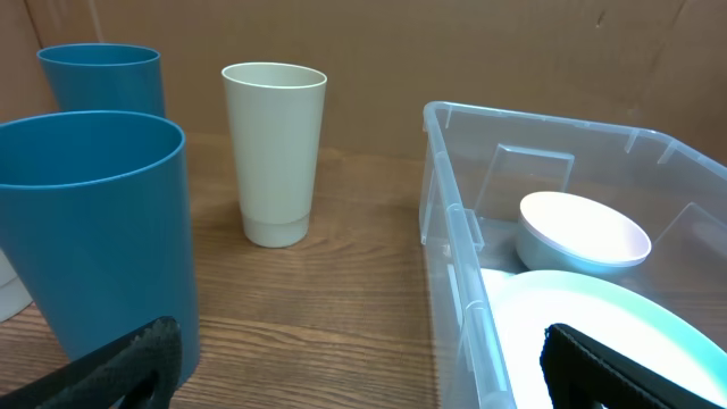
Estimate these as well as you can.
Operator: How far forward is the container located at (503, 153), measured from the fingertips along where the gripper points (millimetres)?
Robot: 339mm more.
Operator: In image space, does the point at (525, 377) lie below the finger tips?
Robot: Yes.
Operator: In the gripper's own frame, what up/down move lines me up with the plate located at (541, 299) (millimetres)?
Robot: The gripper's vertical error to the plate located at (541, 299), expressed in its own frame, is 141mm down.
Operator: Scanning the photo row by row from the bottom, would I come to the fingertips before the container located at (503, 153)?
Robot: Yes.
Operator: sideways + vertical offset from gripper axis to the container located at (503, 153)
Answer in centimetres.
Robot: It's 16.1cm right and 6.2cm down in the gripper's frame.
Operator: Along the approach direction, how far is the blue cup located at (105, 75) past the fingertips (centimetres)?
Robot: 23.5cm from the fingertips.
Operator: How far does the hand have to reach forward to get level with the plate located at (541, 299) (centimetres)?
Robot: 18.0cm in the pointing direction.
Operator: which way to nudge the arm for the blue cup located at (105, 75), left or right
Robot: Pretty sure it's left.
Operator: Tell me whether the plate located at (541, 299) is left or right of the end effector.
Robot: I'm going with right.
